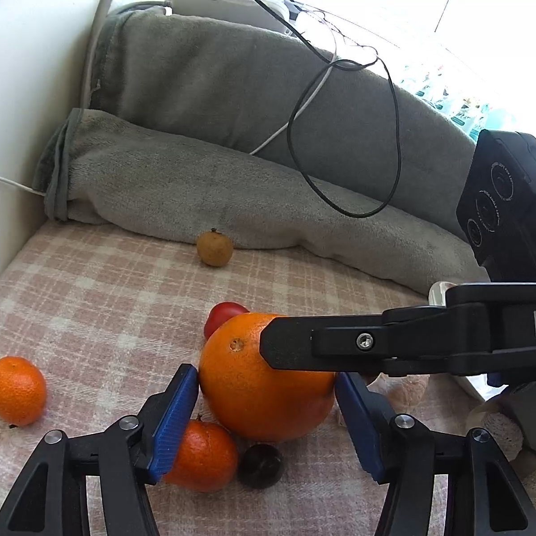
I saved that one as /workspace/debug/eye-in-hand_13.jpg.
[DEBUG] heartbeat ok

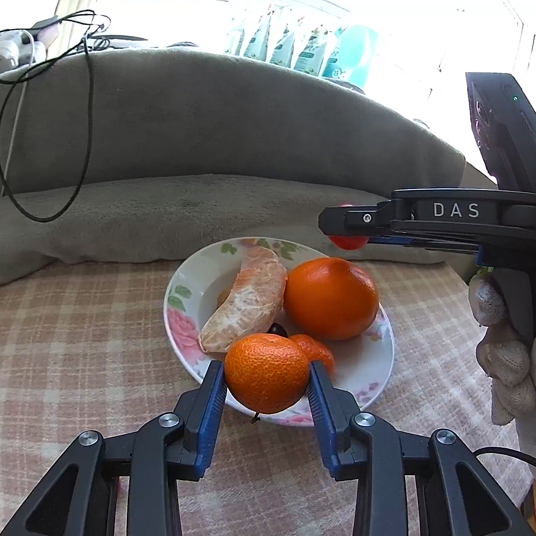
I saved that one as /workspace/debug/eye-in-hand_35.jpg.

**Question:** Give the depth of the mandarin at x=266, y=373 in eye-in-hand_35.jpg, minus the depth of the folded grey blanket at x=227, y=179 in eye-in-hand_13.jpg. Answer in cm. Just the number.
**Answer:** -12.2

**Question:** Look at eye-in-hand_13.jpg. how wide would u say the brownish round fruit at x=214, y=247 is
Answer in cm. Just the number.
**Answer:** 3.1

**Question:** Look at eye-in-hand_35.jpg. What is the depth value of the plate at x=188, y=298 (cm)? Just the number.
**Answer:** 19.6

